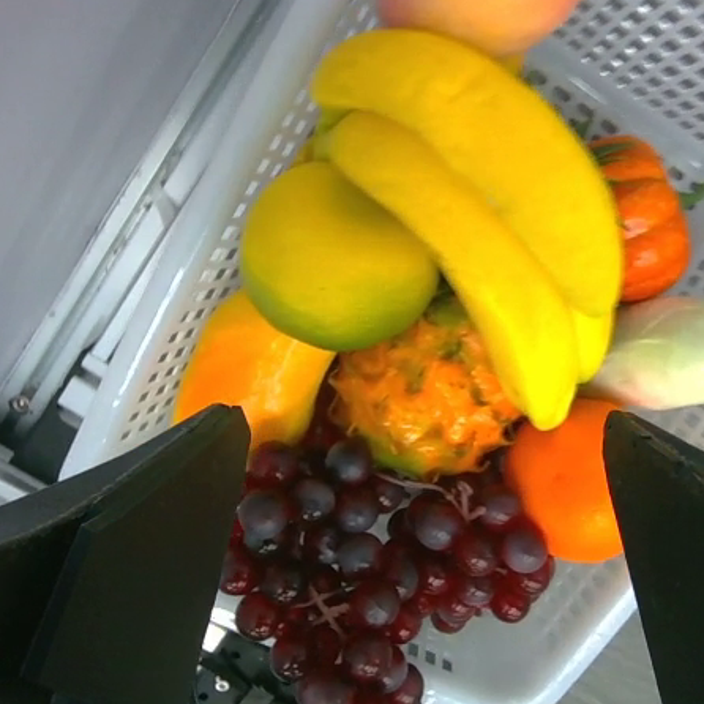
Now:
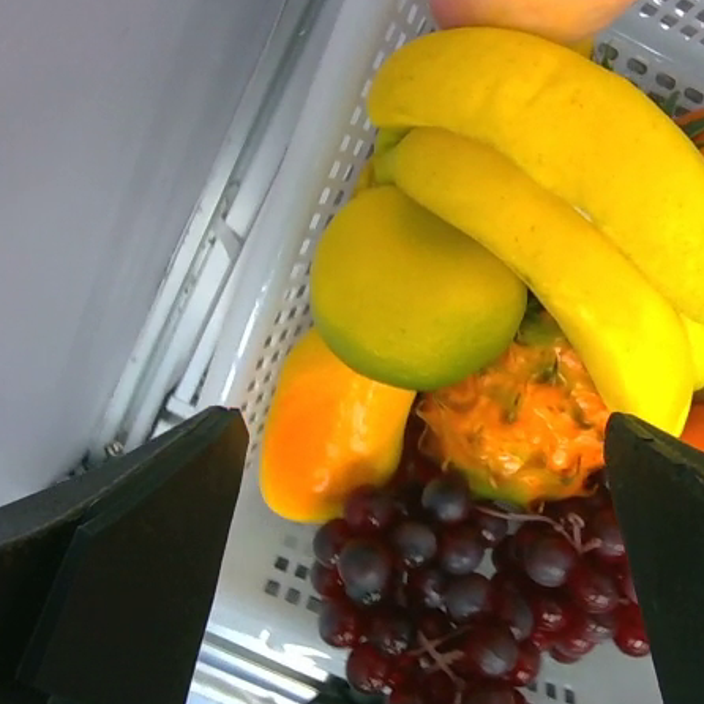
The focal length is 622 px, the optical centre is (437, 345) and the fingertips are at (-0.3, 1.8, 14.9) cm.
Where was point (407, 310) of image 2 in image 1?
[328, 271]
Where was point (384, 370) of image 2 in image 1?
[301, 325]
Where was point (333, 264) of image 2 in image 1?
[265, 223]
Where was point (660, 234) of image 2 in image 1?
[555, 228]
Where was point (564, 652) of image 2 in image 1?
[446, 620]
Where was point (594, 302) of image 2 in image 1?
[494, 283]
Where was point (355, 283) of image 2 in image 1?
[283, 242]
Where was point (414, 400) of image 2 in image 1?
[328, 367]
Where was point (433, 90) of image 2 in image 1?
[371, 78]
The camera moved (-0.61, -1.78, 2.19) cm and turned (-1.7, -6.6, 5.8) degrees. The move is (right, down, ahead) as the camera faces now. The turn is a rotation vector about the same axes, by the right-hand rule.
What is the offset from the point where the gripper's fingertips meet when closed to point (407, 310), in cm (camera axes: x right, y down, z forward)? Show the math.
Match in image 1: (328, 271)
Lens distortion: small
With the camera's turn undone = (328, 271) rotated by (1.7, 6.6, -5.8) degrees = (393, 261)
Disparity in y = 261 - 310 = -49 px
Pixels from centre = 261 - 345 = -84 px
Depth = (focal length × move down - pixels from centre × move ahead) / disparity = (622 × (-1.78) - (-84) × 2.19) / (-49) = (-1107.16 - (-183.96)) / (-49) = -923.2 / (-49) = 18.8 cm
Right of the camera = (x - centre x) × depth / focal length = (407 - 437) × 18.8 / 622 = -0.9 cm
Down from the camera = (y - centre y) × depth / focal length = (310 - 345) × 18.8 / 622 = -1.1 cm
From the fingertips = (right, down, depth) - fingertips = (-0.9, -1.1, 18.8) - (-0.3, 1.8, 14.9) = (-0.6, -2.9, 3.9) cm
Is that point where the fingertips would close? no
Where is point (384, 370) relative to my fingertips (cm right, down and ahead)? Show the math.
Match in image 1: (301, 325)
Lens distortion: small
With the camera's turn undone = (301, 325) rotated by (1.7, 6.6, -5.8) degrees = (372, 317)
Disparity in y = 317 - 370 = -53 px
Pixels from centre = 317 - 345 = -28 px
Depth = (focal length × move down - pixels from centre × move ahead) / disparity = (622 × (-1.78) - (-28) × 2.19) / (-53) = (-1107.16 - (-61.32)) / (-53) = -1045.84 / (-53) = 19.7 cm
Right of the camera = (x - centre x) × depth / focal length = (384 - 437) × 19.7 / 622 = -1.7 cm
Down from the camera = (y - centre y) × depth / focal length = (370 - 345) × 19.7 / 622 = 0.8 cm
From the fingertips = (right, down, depth) - fingertips = (-1.7, 0.8, 19.7) - (-0.3, 1.8, 14.9) = (-1.4, -1.0, 4.8) cm
Is that point where the fingertips would close? no
